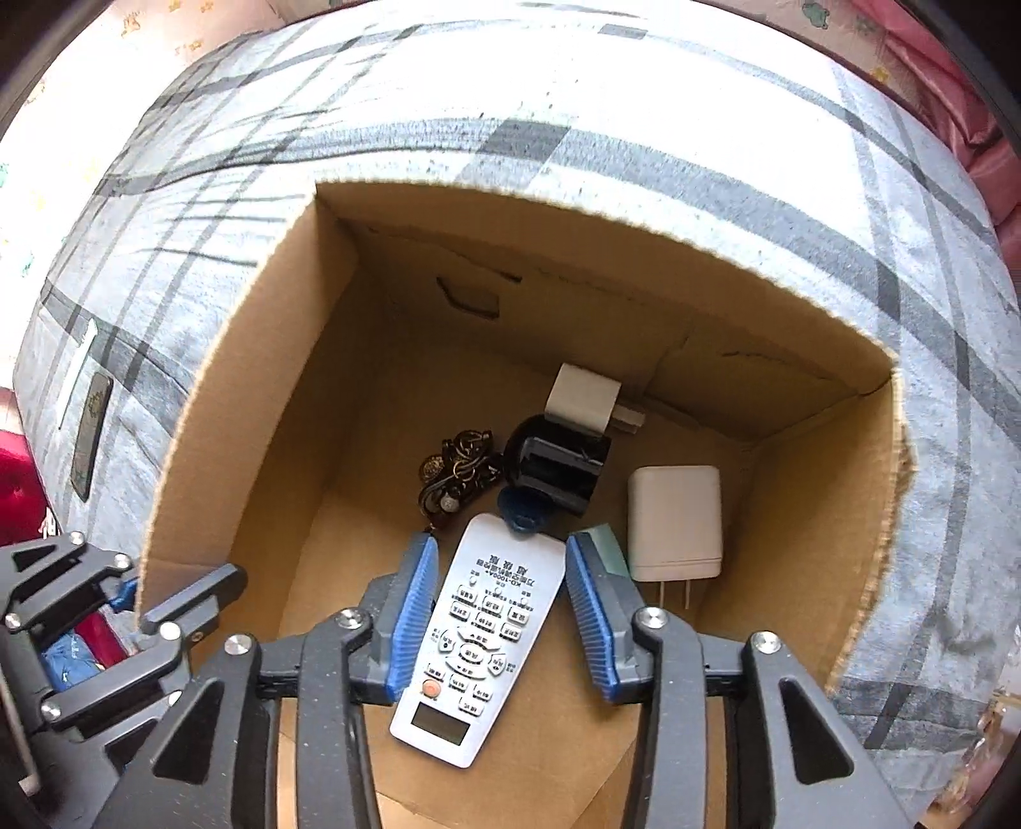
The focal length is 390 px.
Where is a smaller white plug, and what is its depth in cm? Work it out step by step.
Pixel: (584, 399)
Endpoints: (552, 388), (643, 423)
Span in pixels = sqrt((643 - 552)**2 + (423 - 388)**2) = 97 px
Physical span ~ 4.5 cm
Distance from the camera = focal length * physical span / span in pixels = 390 * 4.5 / 97 = 18.1 cm
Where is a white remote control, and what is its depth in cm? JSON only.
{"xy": [485, 632], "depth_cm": 15.8}
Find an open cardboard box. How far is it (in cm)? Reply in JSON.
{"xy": [243, 409], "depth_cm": 12.0}
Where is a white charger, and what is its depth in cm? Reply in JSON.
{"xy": [677, 523], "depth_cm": 15.4}
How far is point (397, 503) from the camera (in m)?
0.195
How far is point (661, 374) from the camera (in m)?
0.154
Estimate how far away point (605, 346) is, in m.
0.153
